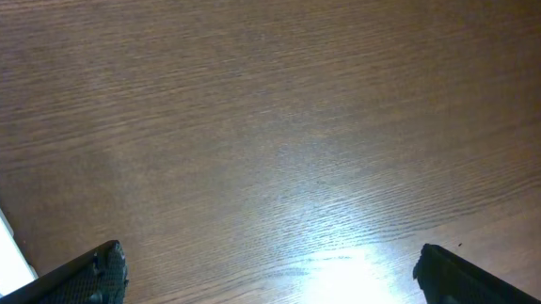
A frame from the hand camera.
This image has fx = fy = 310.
Q1. Say the depth of the spot at pixel (494, 83).
A1. about 31.8 cm

Q2. Need depth of the spot at pixel (452, 61) from the camera.
A2. about 30.0 cm

Q3. Which is closer to where the photo was taken from, the spot at pixel (533, 215) or the spot at pixel (69, 144)?
A3. the spot at pixel (69, 144)

Q4. Looking at this photo, is the spot at pixel (64, 102) or the spot at pixel (536, 107) farther from where the picture was taken?
A4. the spot at pixel (536, 107)

Q5. The spot at pixel (135, 144) is how far from the camera?
A5. about 24.1 cm

Q6. Estimate the distance that separates the spot at pixel (69, 144) and the spot at pixel (452, 61).
A6. about 35.0 cm

